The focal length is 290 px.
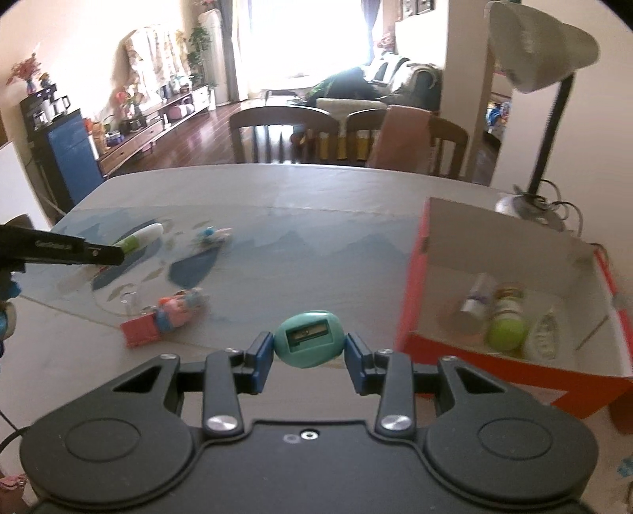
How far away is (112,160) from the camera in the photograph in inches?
83.04

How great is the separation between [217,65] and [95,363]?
15.020 ft

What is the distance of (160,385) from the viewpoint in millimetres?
68

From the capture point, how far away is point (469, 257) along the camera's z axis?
0.36 m

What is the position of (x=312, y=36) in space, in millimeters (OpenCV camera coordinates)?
(24, -3398, 3315)

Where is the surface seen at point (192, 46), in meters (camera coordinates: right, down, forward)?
(-1.649, -3.152, 3.012)

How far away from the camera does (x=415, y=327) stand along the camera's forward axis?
8.02 inches

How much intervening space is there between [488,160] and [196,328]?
117.59 inches

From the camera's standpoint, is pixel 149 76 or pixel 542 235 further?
pixel 149 76

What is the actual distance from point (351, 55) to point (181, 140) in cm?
268.6

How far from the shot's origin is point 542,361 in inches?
8.74

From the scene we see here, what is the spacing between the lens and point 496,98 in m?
2.79

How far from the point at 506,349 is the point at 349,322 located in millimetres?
190

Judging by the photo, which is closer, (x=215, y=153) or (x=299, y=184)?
(x=299, y=184)

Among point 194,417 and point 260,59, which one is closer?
point 194,417

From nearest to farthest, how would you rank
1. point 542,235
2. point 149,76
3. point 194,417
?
1. point 194,417
2. point 542,235
3. point 149,76

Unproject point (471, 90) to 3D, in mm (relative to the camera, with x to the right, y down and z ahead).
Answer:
(1045, -1174, 1450)

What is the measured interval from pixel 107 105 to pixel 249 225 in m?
3.03

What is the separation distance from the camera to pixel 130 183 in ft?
2.10

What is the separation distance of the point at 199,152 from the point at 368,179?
2.71 meters

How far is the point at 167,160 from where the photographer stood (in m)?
2.70

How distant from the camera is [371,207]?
1.631 ft

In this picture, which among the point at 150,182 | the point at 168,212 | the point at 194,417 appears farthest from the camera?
the point at 150,182
